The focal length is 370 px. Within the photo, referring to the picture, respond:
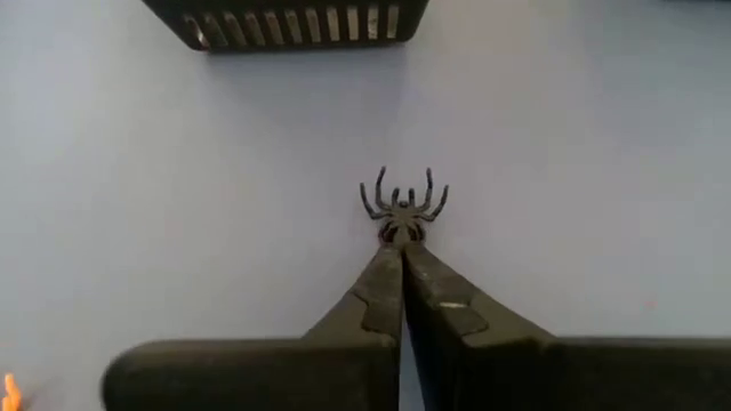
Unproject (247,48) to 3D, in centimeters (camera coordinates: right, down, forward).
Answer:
(-4.2, -5.6, 13.4)

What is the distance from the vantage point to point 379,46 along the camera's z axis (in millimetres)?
137

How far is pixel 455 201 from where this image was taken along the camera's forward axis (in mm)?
114

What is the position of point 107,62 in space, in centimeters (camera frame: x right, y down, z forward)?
(-9.4, -5.1, 13.4)

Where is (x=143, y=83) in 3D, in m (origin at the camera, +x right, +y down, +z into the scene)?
(-0.078, -0.042, 0.131)

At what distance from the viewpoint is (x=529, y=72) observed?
0.435ft

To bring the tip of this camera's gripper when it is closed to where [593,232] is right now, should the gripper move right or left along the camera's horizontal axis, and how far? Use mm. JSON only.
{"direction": "right", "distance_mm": 57}

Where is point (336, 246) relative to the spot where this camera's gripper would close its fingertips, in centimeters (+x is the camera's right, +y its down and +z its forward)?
(-1.9, -0.6, -0.1)

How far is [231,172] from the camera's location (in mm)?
117

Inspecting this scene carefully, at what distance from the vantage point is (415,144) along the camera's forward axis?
0.121 m

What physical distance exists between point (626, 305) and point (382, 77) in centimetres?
10.3

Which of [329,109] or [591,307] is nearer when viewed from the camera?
[591,307]

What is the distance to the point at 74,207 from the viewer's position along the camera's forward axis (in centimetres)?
11.3

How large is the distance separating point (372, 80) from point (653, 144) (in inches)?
3.77

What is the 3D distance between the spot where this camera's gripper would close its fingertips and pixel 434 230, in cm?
1.5

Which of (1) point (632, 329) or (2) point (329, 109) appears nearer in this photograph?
(1) point (632, 329)

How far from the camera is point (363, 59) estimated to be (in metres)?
0.135

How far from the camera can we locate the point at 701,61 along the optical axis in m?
0.134

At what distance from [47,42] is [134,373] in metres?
0.161

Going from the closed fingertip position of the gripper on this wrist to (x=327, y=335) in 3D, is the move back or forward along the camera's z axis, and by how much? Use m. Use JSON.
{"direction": "back", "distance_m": 0.050}

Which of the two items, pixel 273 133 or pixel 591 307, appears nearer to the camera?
pixel 591 307

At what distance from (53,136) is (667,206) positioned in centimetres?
19.8

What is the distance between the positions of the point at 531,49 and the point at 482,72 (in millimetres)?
22

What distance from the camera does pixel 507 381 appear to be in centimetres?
4.5
